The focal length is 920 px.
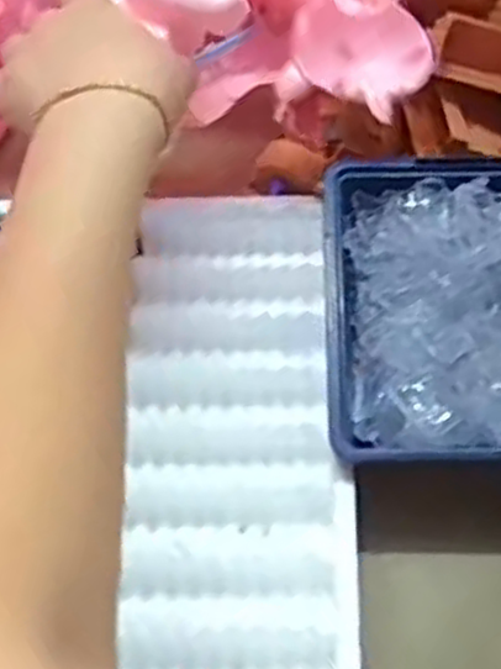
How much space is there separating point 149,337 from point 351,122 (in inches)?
6.77

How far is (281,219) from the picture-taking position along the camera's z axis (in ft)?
1.745

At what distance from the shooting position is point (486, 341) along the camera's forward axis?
0.449 metres

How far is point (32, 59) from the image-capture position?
414mm

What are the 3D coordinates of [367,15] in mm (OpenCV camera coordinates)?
(62, -168, 483)

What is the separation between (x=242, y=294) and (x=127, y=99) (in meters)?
0.189

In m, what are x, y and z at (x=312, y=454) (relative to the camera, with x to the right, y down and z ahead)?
(0.031, 0.060, 0.456)

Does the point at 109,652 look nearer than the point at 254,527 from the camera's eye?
Yes

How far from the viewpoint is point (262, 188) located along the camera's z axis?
21.55 inches

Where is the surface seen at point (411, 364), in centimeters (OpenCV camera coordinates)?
(7.8, 1.5, 44.0)

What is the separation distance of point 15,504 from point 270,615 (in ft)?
0.691

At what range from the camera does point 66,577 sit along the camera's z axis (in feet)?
0.797

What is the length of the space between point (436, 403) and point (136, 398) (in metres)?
0.158

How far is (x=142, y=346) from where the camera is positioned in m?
0.507

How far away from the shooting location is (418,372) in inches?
17.23

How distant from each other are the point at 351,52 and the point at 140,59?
0.453 ft

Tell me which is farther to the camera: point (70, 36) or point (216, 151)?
point (216, 151)

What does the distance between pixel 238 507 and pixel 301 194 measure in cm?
18.5

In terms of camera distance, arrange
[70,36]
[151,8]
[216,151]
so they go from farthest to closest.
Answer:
1. [216,151]
2. [151,8]
3. [70,36]

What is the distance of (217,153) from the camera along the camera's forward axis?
67.9cm

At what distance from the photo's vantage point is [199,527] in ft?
1.471

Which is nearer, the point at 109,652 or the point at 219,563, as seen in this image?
the point at 109,652

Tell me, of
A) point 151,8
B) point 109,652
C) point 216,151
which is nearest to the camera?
point 109,652
